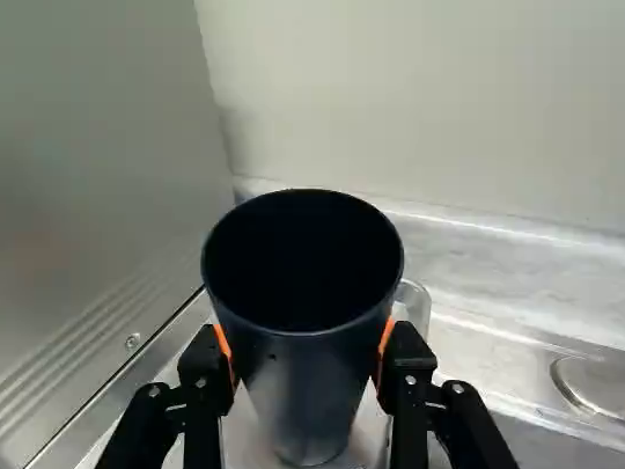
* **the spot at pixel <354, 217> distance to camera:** 13 cm
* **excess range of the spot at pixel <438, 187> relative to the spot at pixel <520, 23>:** 8 cm
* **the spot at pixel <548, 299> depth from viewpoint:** 29 cm
